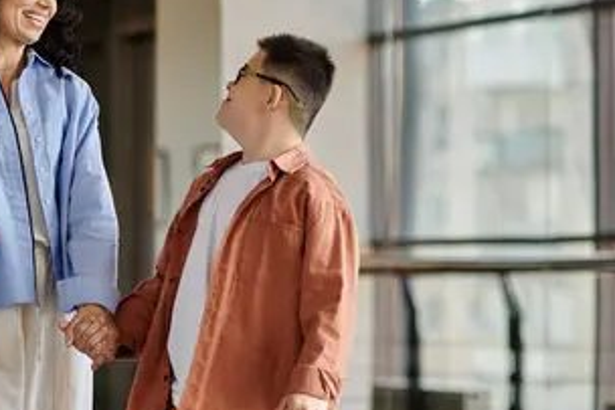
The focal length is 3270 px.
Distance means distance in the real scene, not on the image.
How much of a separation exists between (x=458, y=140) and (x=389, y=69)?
46 centimetres

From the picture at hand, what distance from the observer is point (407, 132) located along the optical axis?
10.9 m

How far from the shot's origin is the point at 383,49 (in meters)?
10.8

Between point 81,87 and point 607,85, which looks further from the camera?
point 607,85

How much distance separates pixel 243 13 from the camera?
35.8 ft

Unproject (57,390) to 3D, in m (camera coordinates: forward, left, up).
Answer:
(5.79, 0.44, -0.33)

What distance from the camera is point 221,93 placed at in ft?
35.9

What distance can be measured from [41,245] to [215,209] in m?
0.35

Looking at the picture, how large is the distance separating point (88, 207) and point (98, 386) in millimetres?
5493

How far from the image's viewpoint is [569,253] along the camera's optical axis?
11666mm

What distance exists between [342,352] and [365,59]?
17.8ft

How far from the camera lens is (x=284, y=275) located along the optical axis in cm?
549

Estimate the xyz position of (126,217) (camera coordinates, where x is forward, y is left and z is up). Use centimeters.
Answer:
(1107, 61, -4)

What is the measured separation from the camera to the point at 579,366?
39.0 ft

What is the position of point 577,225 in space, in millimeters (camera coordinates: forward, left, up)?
(11530, -951, -71)

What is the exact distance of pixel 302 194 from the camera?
5479 millimetres

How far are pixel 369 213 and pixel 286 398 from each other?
5369 mm

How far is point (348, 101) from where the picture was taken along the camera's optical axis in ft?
35.0

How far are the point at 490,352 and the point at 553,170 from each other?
678mm

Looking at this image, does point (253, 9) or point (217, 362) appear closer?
point (217, 362)
